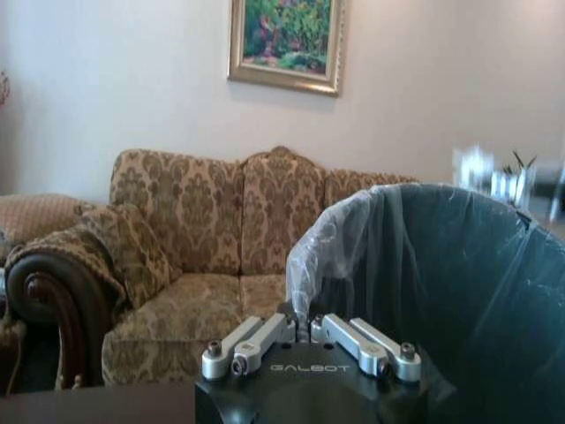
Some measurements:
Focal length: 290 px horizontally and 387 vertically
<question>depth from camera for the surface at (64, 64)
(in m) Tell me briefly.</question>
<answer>1.80 meters, roughly.</answer>
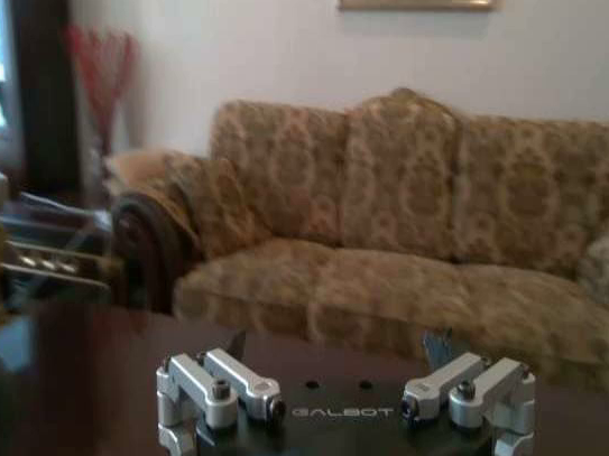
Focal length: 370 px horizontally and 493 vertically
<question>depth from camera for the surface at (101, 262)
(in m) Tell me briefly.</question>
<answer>1.55 meters, roughly.</answer>
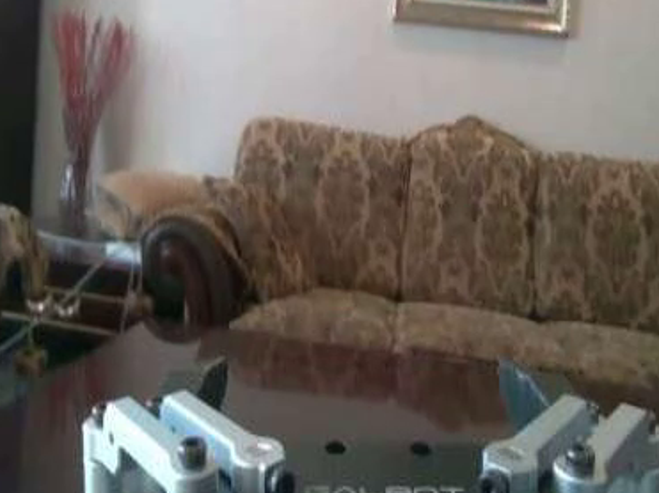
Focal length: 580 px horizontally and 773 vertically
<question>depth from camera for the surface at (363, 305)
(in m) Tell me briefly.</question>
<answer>2.16 meters, roughly.</answer>
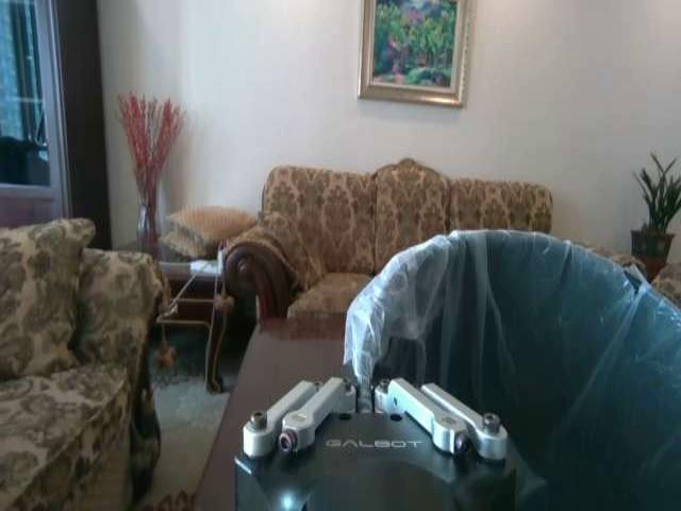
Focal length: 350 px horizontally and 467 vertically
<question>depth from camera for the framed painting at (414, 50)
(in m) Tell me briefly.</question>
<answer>2.58 meters, roughly.</answer>
